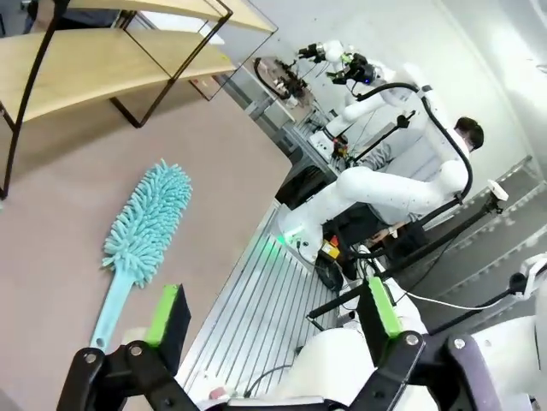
[INFO] farther item, pixel (108,210) vs pixel (479,44): Pixel (479,44)
[INFO] spatial distance pixel (73,386) to pixel (479,44): 382.6cm
[INFO] pixel (108,210) / pixel (236,97) distance: 359.9cm
[INFO] pixel (73,386) range from camera: 6.9cm
[INFO] closer to camera (pixel (236,97) vs pixel (40,125)): Pixel (40,125)
[INFO] pixel (239,330) range from camera: 77.2cm
